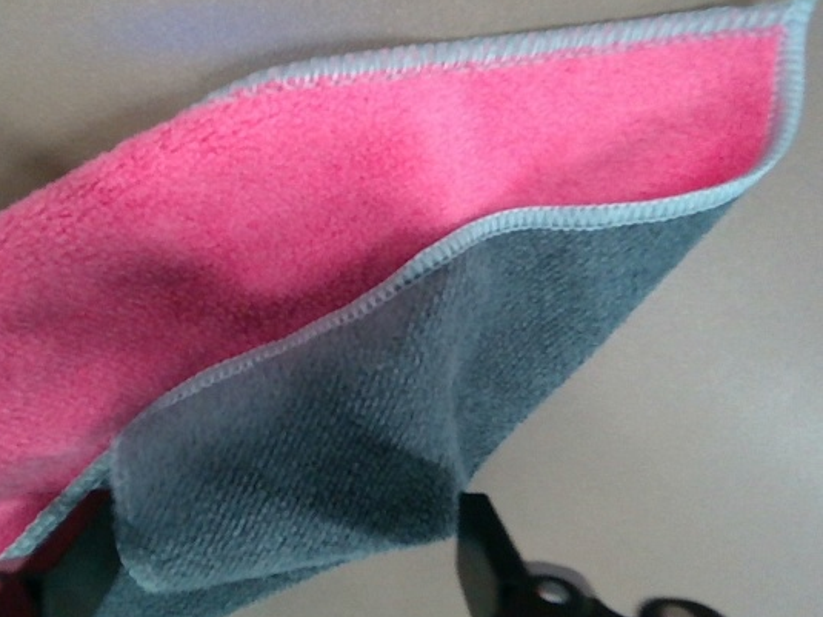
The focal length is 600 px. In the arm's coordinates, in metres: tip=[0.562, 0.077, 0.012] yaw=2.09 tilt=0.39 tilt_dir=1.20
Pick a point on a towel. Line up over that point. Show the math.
Towel: at (271, 323)
Going straight down, the gripper lands at: (295, 508)
Gap right in the picture ≈ -0.002 m
Gap up in the picture ≈ 0.052 m
Picture right, in the arm's axes = (cos(yaw), sin(yaw)) = (cos(2.09), sin(2.09)) = (-0.496, 0.868)
Picture up, in the arm's axes = (-sin(yaw), cos(yaw)) = (-0.868, -0.496)
Move = gap right * picture right + gap up * picture up = -0.002 * (-0.496, 0.868) + 0.052 * (-0.868, -0.496) = (-0.044, -0.028) m
Goal = tip + move = (0.562, 0.077) + (-0.044, -0.028) = (0.518, 0.049) m
Distance to move = sqrt((-0.044)^2 + (-0.028)^2) = 0.052 m
Lined up to begin with (within 0.02 m)? 0.052 >= 0.02, so no
